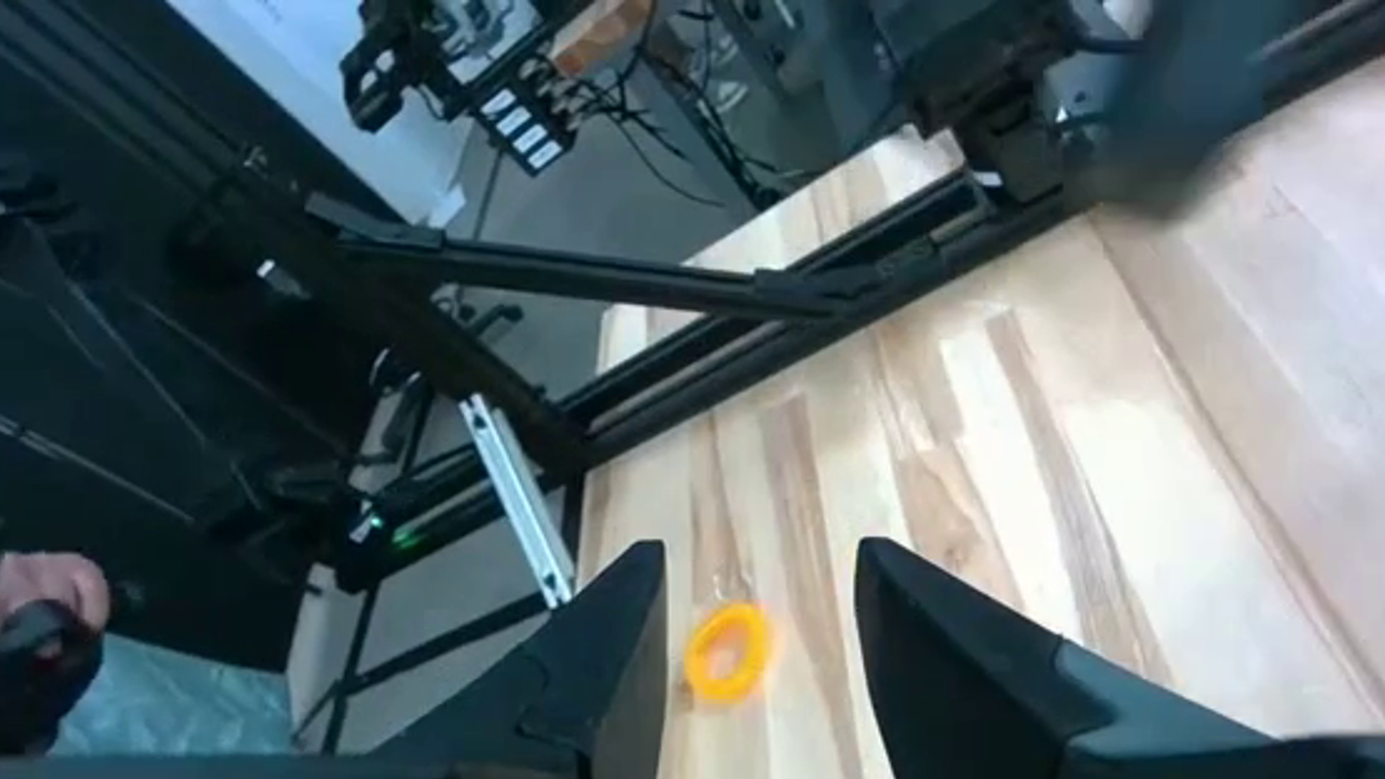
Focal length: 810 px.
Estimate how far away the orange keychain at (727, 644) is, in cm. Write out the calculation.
True size ≈ 5.2 cm
Endpoints: (727, 605), (727, 702)
Size in pixels = 702 - 605 = 97 px
Depth = focal length × true size / size in pixels = 810 × 5.2 / 97 = 43.4 cm
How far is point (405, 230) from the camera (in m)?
0.466
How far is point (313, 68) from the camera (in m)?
3.290
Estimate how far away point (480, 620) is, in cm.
208.4
